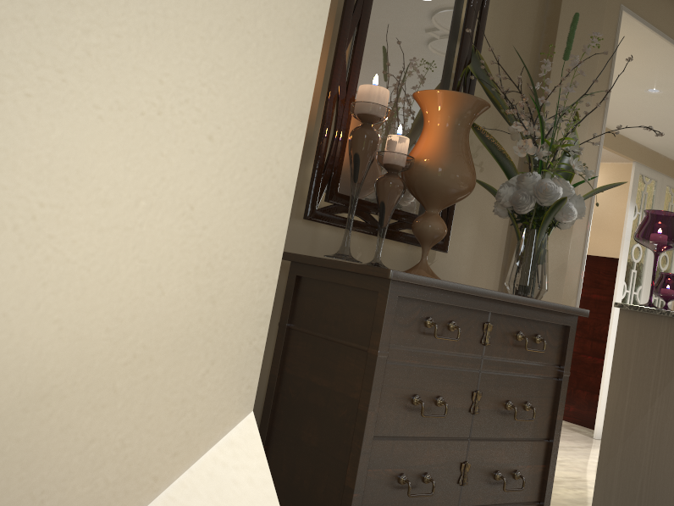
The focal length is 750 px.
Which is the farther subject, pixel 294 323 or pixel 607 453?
pixel 607 453

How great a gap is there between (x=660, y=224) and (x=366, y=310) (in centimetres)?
169

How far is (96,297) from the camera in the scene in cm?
43

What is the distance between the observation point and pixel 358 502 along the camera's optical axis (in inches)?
68.0

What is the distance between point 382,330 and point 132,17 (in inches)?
53.4

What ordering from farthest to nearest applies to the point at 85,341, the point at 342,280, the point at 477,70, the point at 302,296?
the point at 477,70 > the point at 302,296 > the point at 342,280 > the point at 85,341

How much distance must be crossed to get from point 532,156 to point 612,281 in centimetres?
391

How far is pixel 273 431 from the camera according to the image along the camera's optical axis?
6.49ft

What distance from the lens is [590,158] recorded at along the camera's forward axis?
3017 millimetres

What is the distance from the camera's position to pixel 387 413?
178cm

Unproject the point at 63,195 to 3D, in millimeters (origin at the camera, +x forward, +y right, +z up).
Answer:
(409, -152, 32)

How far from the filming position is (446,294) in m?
1.85

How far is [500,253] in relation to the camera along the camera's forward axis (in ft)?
8.86

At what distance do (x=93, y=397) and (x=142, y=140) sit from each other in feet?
0.49

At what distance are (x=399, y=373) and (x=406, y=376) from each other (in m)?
0.03

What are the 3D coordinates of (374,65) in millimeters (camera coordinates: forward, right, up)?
(2234, 114, 565)

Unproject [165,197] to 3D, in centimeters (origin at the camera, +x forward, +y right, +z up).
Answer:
(45, -10, 3)

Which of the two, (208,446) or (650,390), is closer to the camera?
(208,446)

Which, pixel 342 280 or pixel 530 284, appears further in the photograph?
pixel 530 284

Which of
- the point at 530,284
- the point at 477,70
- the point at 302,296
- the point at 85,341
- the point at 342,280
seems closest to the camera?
the point at 85,341

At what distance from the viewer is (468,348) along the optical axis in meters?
1.94

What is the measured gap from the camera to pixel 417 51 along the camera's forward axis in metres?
2.34

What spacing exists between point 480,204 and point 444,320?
835 millimetres
